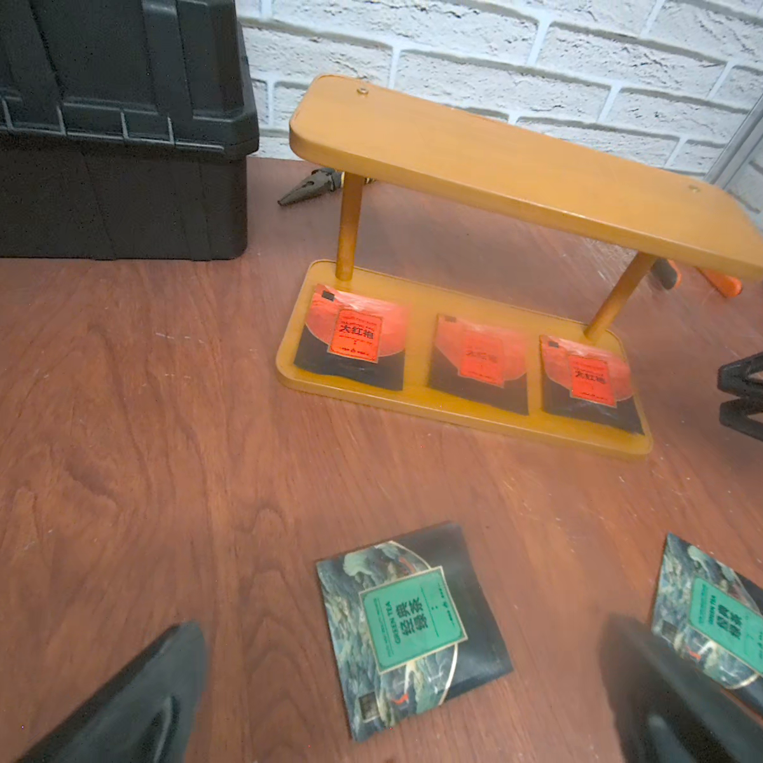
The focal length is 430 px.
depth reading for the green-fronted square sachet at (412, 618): 0.233 m
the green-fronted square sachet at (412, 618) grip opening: 0.049 m
